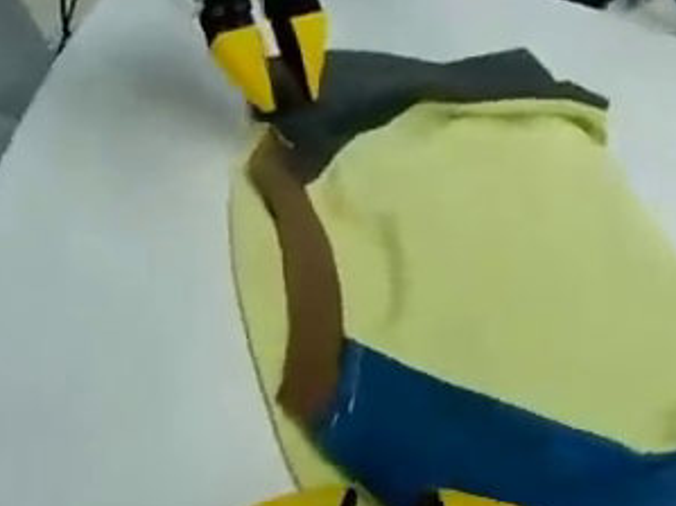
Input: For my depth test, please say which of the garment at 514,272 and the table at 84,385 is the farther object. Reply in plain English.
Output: Comparing how far the garment at 514,272 and the table at 84,385 are from the camera, the farther is the garment.
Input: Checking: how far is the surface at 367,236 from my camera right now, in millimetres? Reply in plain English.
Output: The surface at 367,236 lies at roughly 209 mm from the camera.
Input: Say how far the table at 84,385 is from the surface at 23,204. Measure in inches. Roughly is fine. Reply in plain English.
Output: Between the table at 84,385 and the surface at 23,204, the distance is 5 in.
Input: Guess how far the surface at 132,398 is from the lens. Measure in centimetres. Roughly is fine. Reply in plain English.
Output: The surface at 132,398 sits 15 cm from the camera.
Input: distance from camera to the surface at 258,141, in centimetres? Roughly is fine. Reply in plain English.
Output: The camera is separated from the surface at 258,141 by 25 cm.
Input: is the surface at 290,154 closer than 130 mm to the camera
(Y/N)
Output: N
